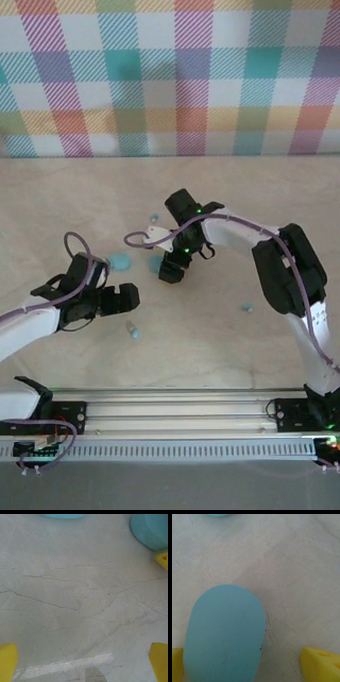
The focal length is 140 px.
The horizontal offset in the image from the tool tip to the charging case at (x=224, y=636) is 9 mm left.
